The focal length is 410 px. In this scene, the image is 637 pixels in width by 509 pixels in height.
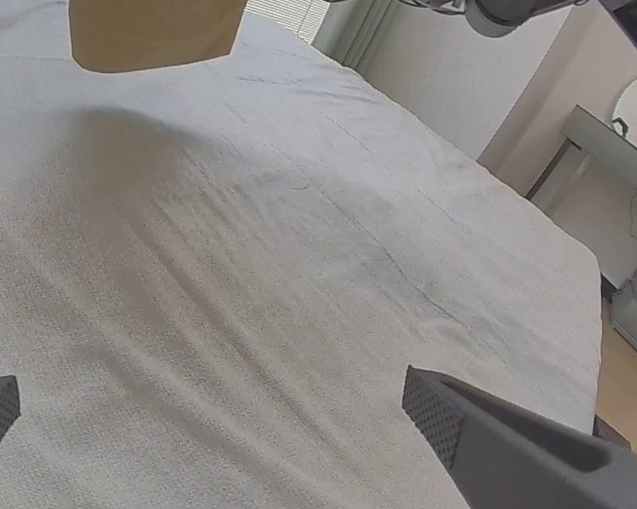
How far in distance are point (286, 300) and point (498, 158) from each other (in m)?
2.300

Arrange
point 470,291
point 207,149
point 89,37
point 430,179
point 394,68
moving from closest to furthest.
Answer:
1. point 89,37
2. point 207,149
3. point 470,291
4. point 430,179
5. point 394,68

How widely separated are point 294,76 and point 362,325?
71.9 centimetres

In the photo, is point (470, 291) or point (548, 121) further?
point (548, 121)

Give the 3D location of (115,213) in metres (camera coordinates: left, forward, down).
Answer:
(0.166, 0.313, -0.030)

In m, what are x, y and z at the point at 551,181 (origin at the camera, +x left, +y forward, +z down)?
(-1.413, 2.404, -0.383)

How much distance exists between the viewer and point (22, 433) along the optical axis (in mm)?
170

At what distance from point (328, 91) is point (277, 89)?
230 millimetres

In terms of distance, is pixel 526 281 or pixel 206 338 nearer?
pixel 206 338

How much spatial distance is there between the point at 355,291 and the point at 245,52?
0.697 m

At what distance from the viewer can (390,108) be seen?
116.1 cm

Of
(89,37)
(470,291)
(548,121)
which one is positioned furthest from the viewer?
(548,121)

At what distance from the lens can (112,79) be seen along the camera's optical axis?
465 millimetres

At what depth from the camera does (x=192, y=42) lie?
0.363 metres

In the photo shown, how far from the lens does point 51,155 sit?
12.23 inches

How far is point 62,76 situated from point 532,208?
1.115 meters

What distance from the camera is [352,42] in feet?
6.071

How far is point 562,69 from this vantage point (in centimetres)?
213.2

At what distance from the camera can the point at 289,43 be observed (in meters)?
1.258

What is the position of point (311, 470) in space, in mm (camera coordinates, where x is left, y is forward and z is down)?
(-1, 258, 137)

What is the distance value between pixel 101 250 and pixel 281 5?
167.7 cm

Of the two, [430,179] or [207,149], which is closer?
[207,149]

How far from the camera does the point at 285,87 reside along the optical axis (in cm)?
81.2
